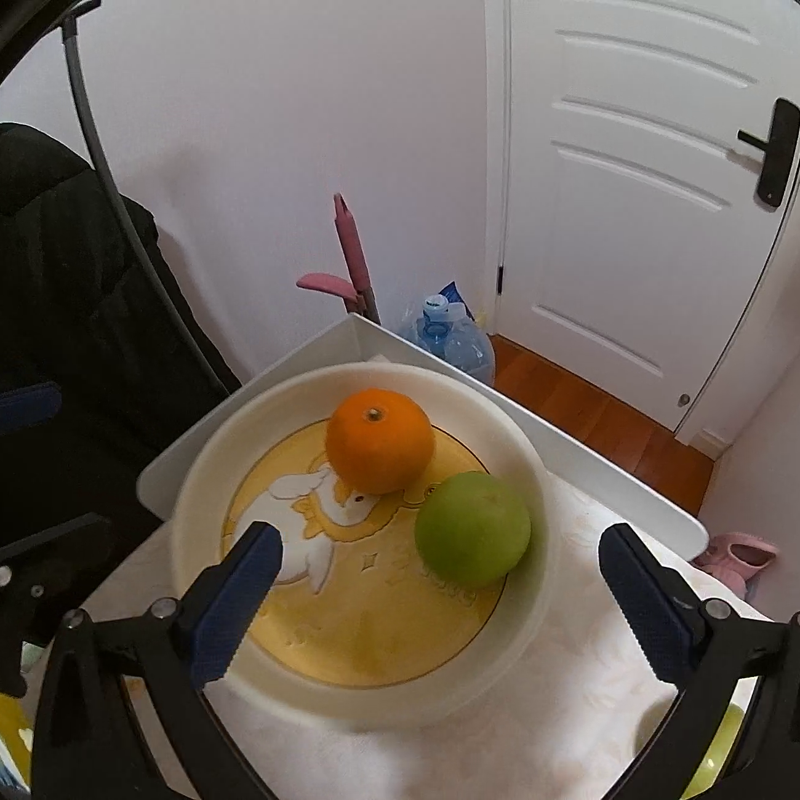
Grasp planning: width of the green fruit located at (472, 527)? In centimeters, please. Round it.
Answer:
Close to 5 cm.
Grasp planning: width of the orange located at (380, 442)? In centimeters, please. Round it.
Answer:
Close to 6 cm.
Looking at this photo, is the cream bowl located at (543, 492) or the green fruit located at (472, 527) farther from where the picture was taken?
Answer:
Farther: the cream bowl
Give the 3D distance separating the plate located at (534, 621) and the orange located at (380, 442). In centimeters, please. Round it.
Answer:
roughly 11 cm
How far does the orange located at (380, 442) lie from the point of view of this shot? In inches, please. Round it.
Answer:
I'd say 7 in.
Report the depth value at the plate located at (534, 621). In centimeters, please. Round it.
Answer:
The camera is 14 cm from the plate located at (534, 621).
